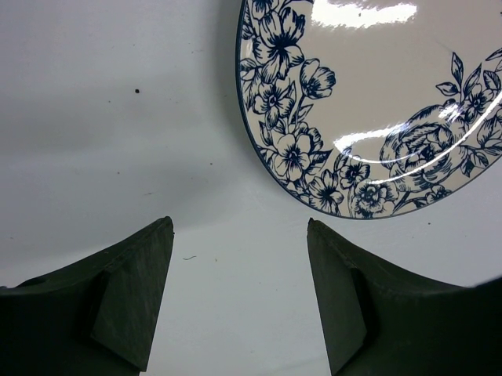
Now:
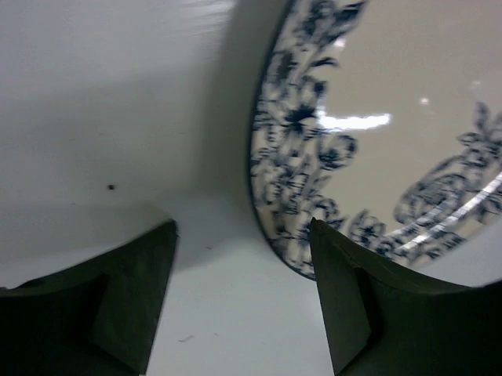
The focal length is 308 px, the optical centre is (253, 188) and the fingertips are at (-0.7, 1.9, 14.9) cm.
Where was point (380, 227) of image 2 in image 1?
[366, 168]
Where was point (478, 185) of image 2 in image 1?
[463, 139]
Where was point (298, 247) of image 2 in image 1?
[285, 164]
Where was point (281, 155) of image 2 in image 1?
[269, 74]
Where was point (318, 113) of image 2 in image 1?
[301, 43]
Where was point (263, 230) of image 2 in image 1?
[252, 136]
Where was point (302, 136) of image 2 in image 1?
[287, 62]
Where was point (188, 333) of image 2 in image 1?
[192, 252]
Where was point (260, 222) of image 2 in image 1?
[250, 129]
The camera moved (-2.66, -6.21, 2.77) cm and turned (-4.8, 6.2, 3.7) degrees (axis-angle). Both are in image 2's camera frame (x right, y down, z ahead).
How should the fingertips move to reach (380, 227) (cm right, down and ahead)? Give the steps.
Same point in image 1: (366, 168)
Lens distortion: small
With the camera's turn undone = (366, 168) rotated by (4.8, -6.2, -3.7) degrees = (328, 137)
Disparity in y = 137 − 227 = -90 px
Pixels from centre = 137 − 188 = -51 px
Depth = (focal length × move down − pixels from centre × move ahead) ÷ disparity = (308 × (-6.21) − (-51) × 2.77) ÷ (-90) = (-1912.68 − (-141.27)) ÷ (-90) = -1771.41 ÷ (-90) = 19.7 cm
Right of the camera = (x − centre x) × depth ÷ focal length = (380 − 253) × 19.7 ÷ 308 = 8.1 cm
Down from the camera = (y − centre y) × depth ÷ focal length = (227 − 188) × 19.7 ÷ 308 = 2.5 cm
From the fingertips = (right, down, depth) − fingertips = (8.1, 2.5, 19.7) − (-0.7, 1.9, 14.9) = (8.8, 0.6, 4.8) cm
Would the fingertips close on that exact spot? no
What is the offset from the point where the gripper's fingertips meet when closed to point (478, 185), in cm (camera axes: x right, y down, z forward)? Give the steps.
Same point in image 1: (463, 139)
Lens distortion: small
With the camera's turn undone = (463, 139) rotated by (4.8, -6.2, -3.7) degrees = (416, 104)
Disparity in y = 104 − 185 = -81 px
Pixels from centre = 104 − 188 = -84 px
Depth = (focal length × move down − pixels from centre × move ahead) ÷ disparity = (308 × (-6.21) − (-84) × 2.77) ÷ (-81) = (-1912.68 − (-232.68)) ÷ (-81) = -1680 ÷ (-81) = 20.7 cm
Right of the camera ≈ 15.3 cm
Down from the camera ≈ -0.2 cm
From the fingertips = (right, down, depth) − fingertips = (15.3, -0.2, 20.7) − (-0.7, 1.9, 14.9) = (16.0, -2.1, 5.8) cm
Would the fingertips close on that exact spot? no
